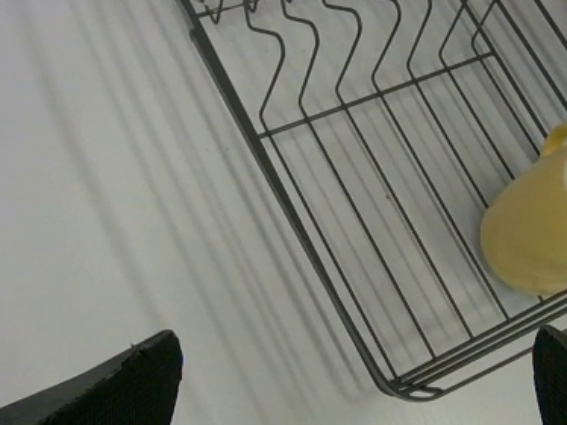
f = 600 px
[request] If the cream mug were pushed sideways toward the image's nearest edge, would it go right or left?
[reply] right
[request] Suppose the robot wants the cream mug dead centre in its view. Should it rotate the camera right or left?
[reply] right
